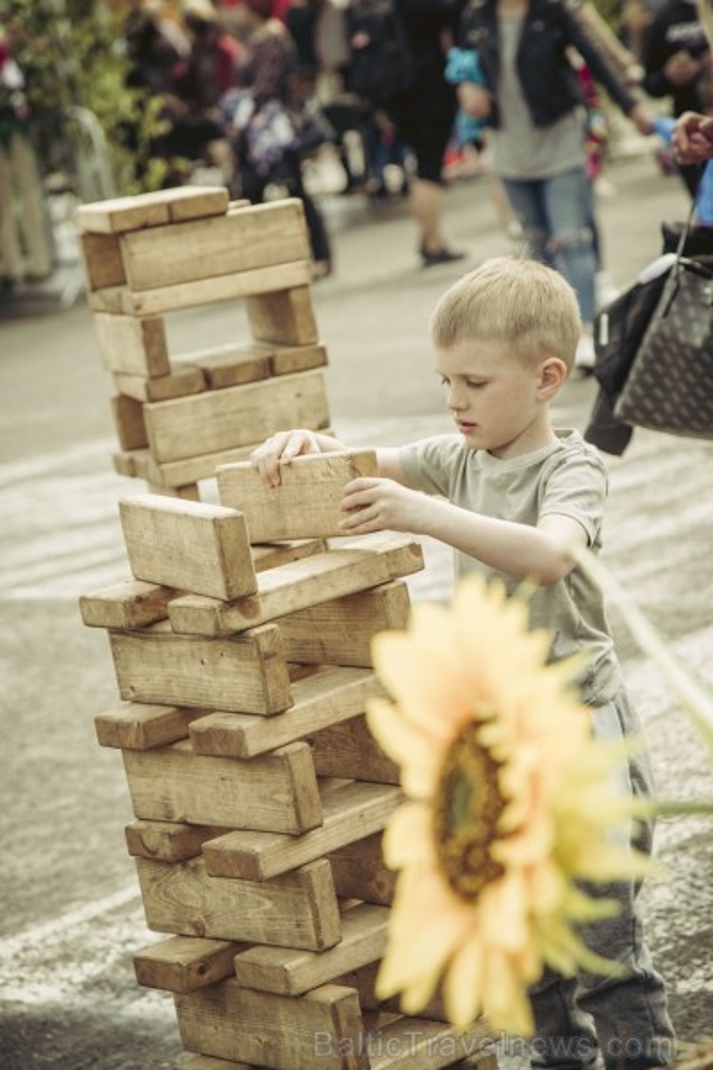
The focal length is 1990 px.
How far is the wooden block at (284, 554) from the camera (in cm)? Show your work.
Edges: (253, 559), (326, 542)
Real size ≈ 12.3 cm
Apparent size = √((326 − 253)² + (559 − 542)²) = 75 px
Depth = focal length × real size / apparent size = 1990 × 12.3 / 75 = 326.4 cm
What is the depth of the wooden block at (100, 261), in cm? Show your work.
Edges: (88, 232), (96, 290)
Real size ≈ 12.8 cm
Apparent size = √((96 − 88)² + (290 − 232)²) = 59 px
Depth = focal length × real size / apparent size = 1990 × 12.8 / 59 = 431.7 cm
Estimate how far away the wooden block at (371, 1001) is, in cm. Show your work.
Edges: (334, 979), (442, 996)
Real size ≈ 17.0 cm
Apparent size = √((442 − 334)² + (996 − 979)²) = 109 px
Depth = focal length × real size / apparent size = 1990 × 17.0 / 109 = 310.4 cm
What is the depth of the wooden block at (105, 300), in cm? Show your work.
Edges: (88, 300), (123, 300)
Real size ≈ 7.5 cm
Apparent size = 123 − 88 = 35 px
Depth = focal length × real size / apparent size = 1990 × 7.5 / 35 = 426.4 cm
